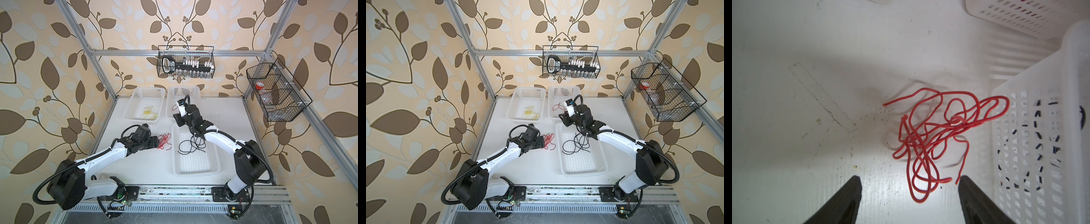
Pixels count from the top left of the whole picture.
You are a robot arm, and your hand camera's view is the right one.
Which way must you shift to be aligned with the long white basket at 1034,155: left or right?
From what I can see, right.
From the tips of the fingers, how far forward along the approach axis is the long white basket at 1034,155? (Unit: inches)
Approximately 1.4 inches.
